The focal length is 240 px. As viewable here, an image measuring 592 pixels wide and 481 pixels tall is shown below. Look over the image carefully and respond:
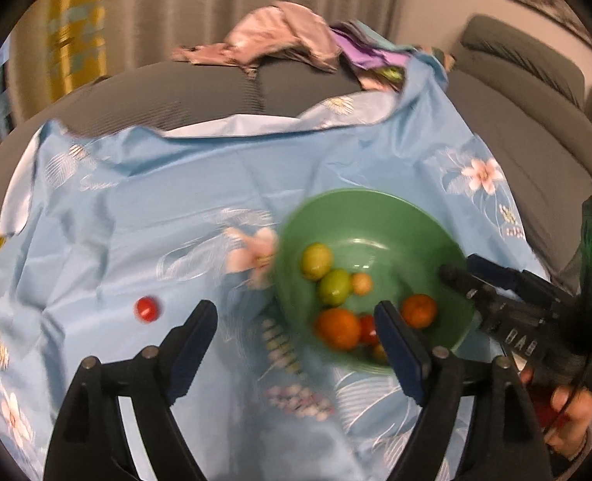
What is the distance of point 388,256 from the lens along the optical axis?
295 mm

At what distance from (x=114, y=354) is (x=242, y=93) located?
51.6cm

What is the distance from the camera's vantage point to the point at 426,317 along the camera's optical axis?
214 millimetres

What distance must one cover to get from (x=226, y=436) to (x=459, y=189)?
2.057 ft

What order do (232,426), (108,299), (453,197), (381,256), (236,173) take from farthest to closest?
(453,197) → (236,173) → (381,256) → (108,299) → (232,426)

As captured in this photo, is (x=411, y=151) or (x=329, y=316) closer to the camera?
(x=329, y=316)

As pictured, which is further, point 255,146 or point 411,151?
point 411,151

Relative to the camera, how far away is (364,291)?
0.250 metres

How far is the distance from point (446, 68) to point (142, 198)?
1073 mm

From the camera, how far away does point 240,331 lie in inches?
8.45

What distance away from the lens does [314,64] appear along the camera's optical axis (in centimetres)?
44.0

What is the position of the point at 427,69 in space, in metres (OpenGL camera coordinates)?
(0.354, 0.463, -0.443)

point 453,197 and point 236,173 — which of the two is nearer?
point 236,173

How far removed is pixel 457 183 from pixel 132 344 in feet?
2.236

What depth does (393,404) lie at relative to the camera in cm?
17.9

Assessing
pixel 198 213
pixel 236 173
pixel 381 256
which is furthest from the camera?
pixel 236 173

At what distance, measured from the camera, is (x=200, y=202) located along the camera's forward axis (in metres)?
0.340

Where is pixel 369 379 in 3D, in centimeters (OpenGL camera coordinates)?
(7.2, -13.7, -19.8)

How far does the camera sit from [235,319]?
0.220m

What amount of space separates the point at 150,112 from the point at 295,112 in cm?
31.1

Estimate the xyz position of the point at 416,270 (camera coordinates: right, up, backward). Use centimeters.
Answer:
(15.6, -3.8, -27.7)

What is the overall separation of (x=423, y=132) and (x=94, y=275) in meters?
0.740

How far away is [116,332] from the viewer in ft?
0.642
